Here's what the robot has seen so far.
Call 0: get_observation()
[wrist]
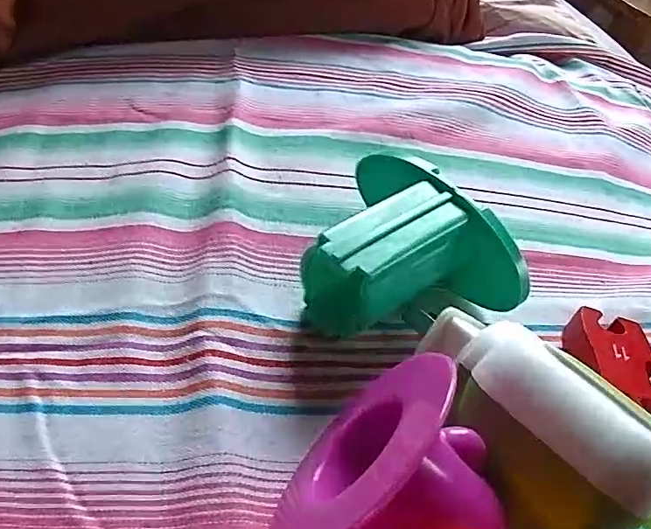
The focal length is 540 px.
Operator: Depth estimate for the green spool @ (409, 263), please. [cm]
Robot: 15
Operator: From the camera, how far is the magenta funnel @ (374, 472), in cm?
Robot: 10
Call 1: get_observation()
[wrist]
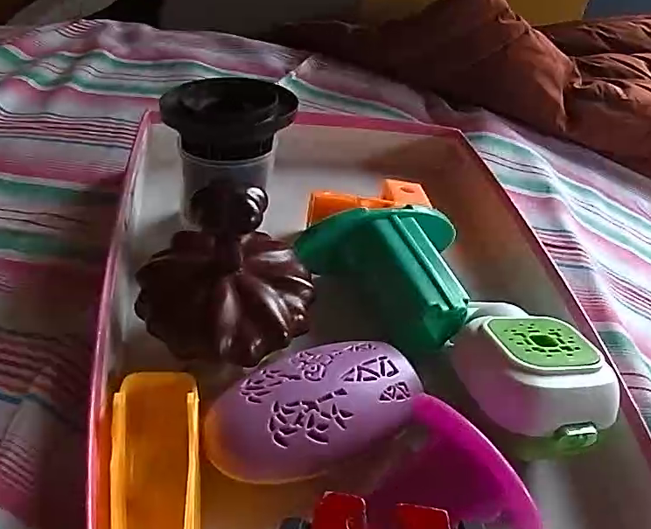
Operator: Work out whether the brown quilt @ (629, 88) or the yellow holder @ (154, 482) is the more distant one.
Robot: brown quilt
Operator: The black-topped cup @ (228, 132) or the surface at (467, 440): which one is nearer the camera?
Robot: surface at (467, 440)
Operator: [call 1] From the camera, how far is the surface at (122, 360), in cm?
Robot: 18
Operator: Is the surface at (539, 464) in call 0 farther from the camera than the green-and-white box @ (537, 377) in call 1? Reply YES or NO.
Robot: NO
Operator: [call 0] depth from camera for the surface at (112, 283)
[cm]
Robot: 16
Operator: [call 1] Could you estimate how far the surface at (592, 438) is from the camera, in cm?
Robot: 15
